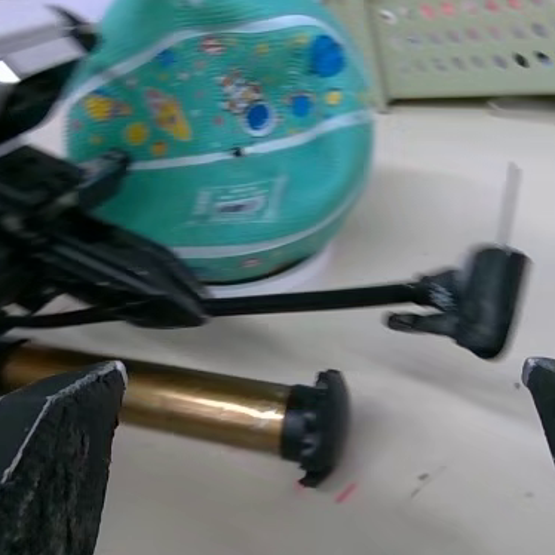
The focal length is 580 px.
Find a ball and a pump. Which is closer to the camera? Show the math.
Ball: at (224, 125), depth ≈ 30.8 cm
Pump: at (163, 399), depth ≈ 24.8 cm
Comparison: 24.8 < 30.8
Closer: pump
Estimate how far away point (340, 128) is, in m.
0.28
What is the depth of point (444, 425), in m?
0.24
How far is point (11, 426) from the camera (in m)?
0.07
